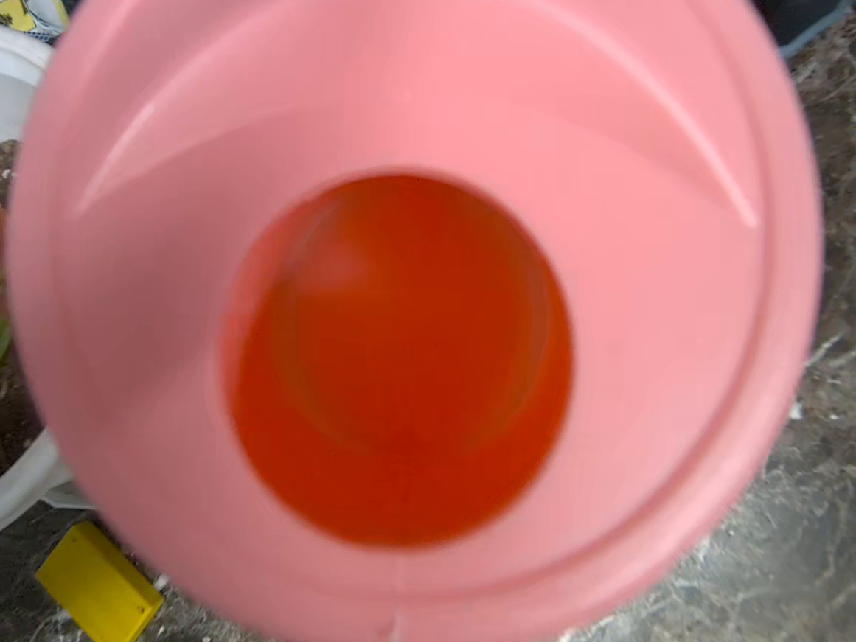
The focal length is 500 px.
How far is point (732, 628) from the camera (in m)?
0.240
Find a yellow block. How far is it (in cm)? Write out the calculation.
Position in the image: (91, 579)
Edge pixels: (58, 544), (140, 632)
Size in the image = √((140 − 58)² + (632 − 544)²) = 120 px
Physical size ≈ 6.1 cm
Depth = focal length × physical size ÷ size in the image = 500 × 6.1 ÷ 120 = 25.4 cm
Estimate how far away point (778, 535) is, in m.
0.247
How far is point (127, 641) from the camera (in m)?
0.245
